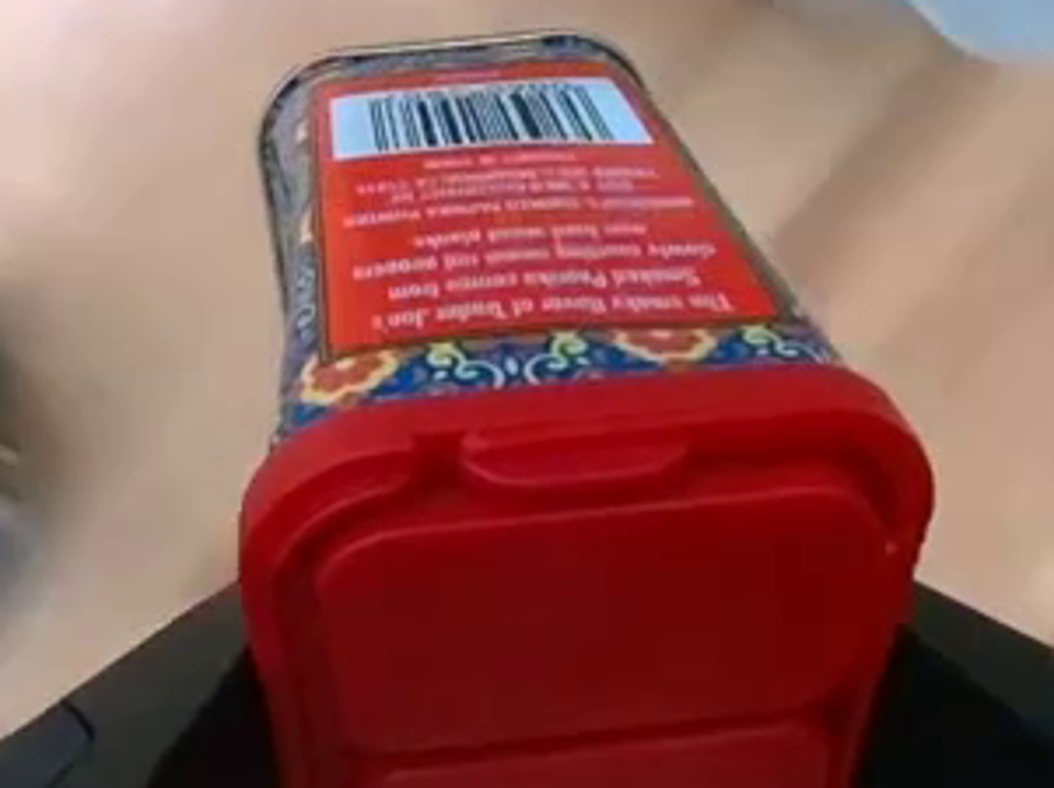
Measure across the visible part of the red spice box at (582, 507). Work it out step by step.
Real size ≈ 4.5 cm
Opposite edges: (239, 539), (933, 476)
Size in pixels = √((933 - 239)² + (539 - 476)²) = 697 px
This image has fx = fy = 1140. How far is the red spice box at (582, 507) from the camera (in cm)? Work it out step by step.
Depth = focal length × real size / size in pixels = 1140 × 4.5 / 697 = 7.4 cm
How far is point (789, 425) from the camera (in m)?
0.07
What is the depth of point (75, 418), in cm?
27.4
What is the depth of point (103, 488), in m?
0.28
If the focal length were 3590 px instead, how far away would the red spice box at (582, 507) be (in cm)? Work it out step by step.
Depth = focal length × real size / size in pixels = 3590 × 4.5 / 697 = 23.2 cm
